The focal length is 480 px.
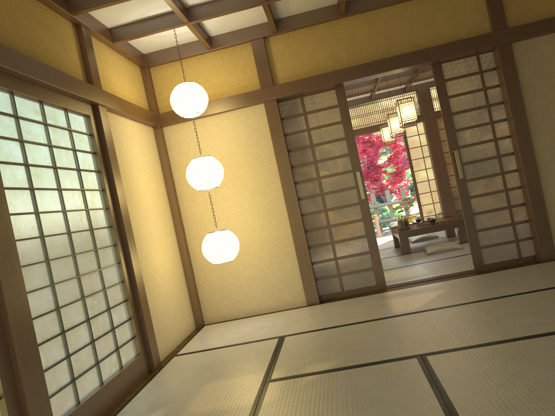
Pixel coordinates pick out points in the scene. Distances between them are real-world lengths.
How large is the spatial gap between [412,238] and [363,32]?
4352 millimetres

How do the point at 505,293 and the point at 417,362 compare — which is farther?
the point at 505,293

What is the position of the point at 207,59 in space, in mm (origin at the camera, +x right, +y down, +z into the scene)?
(-758, -1612, 5228)

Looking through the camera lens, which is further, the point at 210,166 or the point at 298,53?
the point at 298,53

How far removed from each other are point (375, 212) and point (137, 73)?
29.6 feet

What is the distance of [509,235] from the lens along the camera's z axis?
503cm

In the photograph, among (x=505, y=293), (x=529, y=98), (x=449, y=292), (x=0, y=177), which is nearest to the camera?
(x=0, y=177)

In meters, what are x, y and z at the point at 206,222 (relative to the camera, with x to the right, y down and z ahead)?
(-0.78, 0.16, 5.28)

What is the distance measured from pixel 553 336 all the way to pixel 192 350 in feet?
9.31

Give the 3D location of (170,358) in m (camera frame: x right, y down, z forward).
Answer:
(-0.92, 1.31, 4.17)

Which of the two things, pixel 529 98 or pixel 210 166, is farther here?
pixel 529 98

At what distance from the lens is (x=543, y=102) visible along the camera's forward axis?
4835mm

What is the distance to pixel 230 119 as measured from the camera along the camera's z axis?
5.22 m

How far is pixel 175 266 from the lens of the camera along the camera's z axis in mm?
5020

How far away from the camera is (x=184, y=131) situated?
17.3 ft

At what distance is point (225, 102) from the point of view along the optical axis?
16.9 ft

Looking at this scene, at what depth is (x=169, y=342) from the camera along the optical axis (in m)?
4.45

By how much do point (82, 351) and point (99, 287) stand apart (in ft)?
1.68

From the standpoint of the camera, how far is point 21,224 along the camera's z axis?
109 inches

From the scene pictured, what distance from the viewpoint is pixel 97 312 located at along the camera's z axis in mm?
3379

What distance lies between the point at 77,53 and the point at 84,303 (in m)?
2.00

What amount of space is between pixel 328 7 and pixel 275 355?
3514 millimetres

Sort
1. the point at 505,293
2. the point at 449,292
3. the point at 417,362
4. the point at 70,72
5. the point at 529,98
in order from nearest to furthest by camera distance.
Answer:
the point at 417,362 < the point at 70,72 < the point at 505,293 < the point at 449,292 < the point at 529,98
